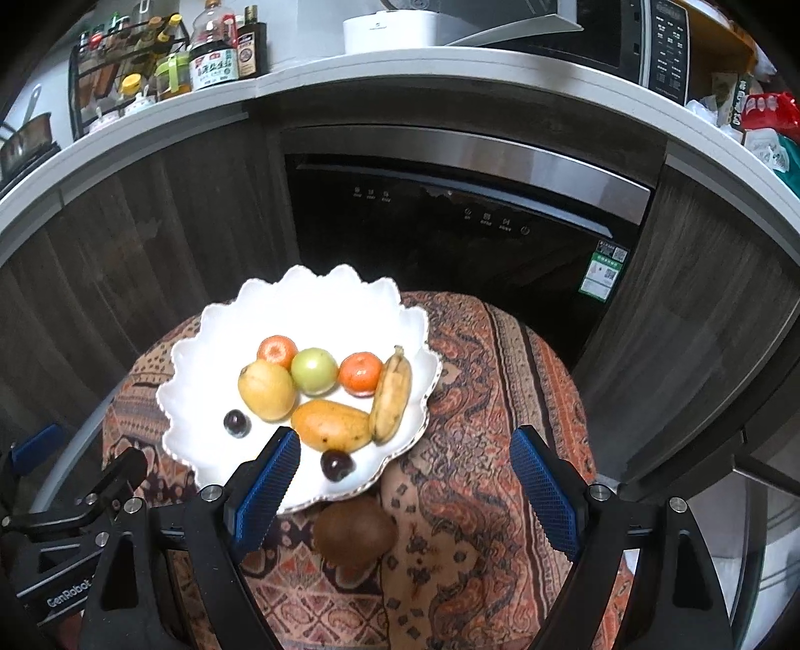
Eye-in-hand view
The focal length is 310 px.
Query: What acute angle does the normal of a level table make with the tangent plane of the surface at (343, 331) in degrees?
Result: Around 53 deg
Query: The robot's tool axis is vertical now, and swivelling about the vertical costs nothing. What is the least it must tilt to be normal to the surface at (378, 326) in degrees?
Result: Around 51 deg
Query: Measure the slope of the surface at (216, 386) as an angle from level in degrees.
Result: Around 35 deg
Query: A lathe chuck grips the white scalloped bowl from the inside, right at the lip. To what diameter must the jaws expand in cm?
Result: Around 26.7 cm
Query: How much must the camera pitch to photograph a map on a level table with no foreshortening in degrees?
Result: Around 47 deg
